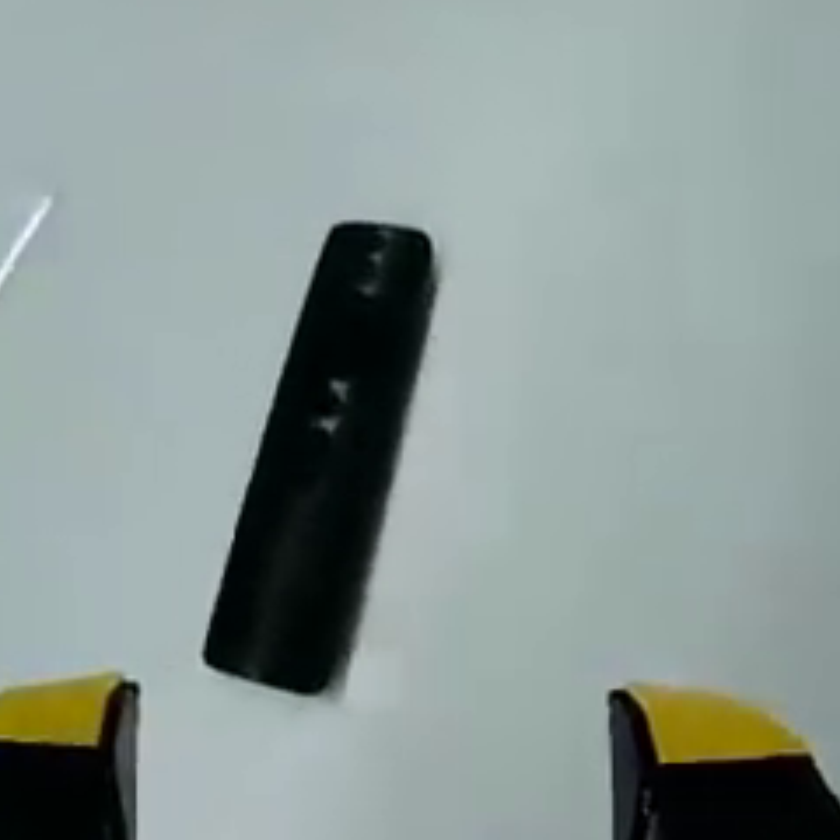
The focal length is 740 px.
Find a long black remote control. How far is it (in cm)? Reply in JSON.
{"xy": [288, 607], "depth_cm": 19.4}
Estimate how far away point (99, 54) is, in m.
0.350
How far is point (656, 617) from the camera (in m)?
0.186
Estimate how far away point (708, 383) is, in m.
0.216
